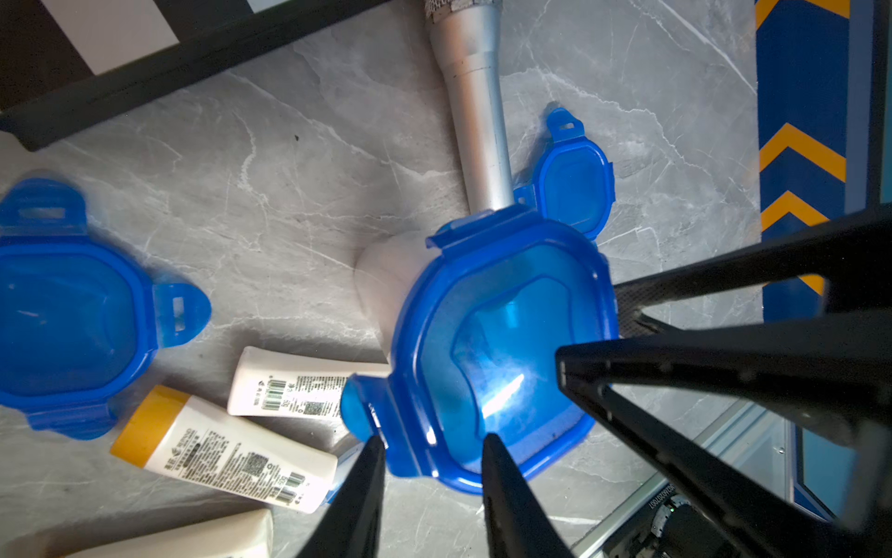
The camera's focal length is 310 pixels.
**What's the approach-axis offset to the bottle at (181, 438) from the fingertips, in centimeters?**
The bottle at (181, 438) is 5.4 cm ahead.

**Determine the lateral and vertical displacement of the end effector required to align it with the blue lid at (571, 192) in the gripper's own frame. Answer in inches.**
To line the gripper up with the blue lid at (571, 192) in its own frame, it should move 4.6 in right and 1.0 in up.

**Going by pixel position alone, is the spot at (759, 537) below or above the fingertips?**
The spot at (759, 537) appears below the fingertips in the camera image.

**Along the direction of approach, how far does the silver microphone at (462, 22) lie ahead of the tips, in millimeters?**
164 mm more.

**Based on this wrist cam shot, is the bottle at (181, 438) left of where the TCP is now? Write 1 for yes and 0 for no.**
1

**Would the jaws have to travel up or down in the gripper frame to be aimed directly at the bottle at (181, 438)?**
In the end effector's frame, the vertical direction toward the bottle at (181, 438) is down.

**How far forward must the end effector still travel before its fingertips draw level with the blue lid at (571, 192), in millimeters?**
204 mm from the fingertips.

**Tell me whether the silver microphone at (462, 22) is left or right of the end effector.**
Looks like right.

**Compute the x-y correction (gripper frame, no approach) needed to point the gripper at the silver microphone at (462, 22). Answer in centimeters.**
It's 1.6 cm right and 12.9 cm up in the gripper's frame.

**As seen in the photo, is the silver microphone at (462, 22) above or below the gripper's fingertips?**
In the photo, the silver microphone at (462, 22) is above the gripper's fingertips.

